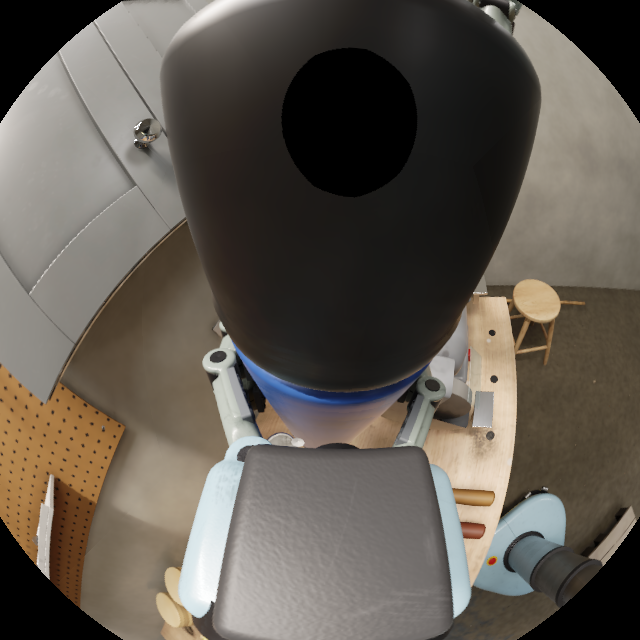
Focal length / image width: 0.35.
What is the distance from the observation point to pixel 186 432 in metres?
0.40

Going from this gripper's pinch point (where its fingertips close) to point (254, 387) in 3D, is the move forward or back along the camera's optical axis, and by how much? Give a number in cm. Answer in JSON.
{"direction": "back", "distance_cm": 3.7}

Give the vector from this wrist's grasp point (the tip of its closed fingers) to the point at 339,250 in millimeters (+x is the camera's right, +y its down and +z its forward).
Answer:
(-4, -16, -124)

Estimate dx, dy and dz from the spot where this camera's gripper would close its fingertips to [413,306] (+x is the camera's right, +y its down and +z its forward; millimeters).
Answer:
(6, -11, -118)

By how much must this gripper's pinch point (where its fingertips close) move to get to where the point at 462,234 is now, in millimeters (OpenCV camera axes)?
(9, -18, -125)

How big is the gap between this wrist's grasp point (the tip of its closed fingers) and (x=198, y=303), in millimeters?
405

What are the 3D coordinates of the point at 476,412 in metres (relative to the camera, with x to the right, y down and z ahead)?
(0.239, 0.141, 0.268)

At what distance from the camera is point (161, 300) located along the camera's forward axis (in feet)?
1.22

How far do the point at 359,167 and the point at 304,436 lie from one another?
0.13m

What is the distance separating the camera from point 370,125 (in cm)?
1.5

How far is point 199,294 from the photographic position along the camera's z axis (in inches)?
17.51

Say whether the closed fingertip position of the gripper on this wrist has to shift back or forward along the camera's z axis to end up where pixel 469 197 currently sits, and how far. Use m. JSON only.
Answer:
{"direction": "back", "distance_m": 0.129}

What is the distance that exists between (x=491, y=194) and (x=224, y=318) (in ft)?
0.17

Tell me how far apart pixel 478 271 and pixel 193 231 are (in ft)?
0.15

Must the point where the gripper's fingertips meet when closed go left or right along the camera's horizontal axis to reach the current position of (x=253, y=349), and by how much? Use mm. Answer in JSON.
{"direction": "left", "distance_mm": 20}

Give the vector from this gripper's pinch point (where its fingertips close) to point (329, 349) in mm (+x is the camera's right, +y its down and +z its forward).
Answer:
(-5, -4, -110)

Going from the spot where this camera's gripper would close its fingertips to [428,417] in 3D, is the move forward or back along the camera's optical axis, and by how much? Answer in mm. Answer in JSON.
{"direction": "back", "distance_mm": 64}

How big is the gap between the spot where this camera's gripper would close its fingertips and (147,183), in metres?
0.25

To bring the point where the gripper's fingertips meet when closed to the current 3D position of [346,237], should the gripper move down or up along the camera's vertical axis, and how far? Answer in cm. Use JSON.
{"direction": "up", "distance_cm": 1.6}

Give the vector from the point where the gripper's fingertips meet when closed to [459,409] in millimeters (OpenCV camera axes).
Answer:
(197, 122, 123)
